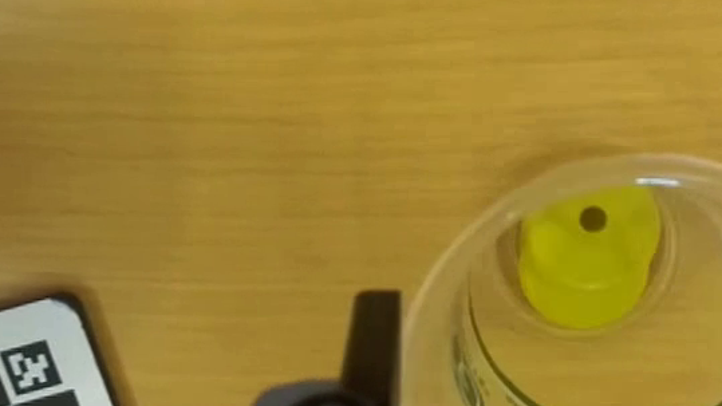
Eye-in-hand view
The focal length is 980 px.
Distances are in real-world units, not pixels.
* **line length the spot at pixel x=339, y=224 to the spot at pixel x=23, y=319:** 100 mm
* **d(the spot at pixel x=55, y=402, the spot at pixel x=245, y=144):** 101 mm
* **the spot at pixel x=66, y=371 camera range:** 307 mm
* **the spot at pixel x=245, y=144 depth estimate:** 289 mm
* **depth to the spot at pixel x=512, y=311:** 293 mm
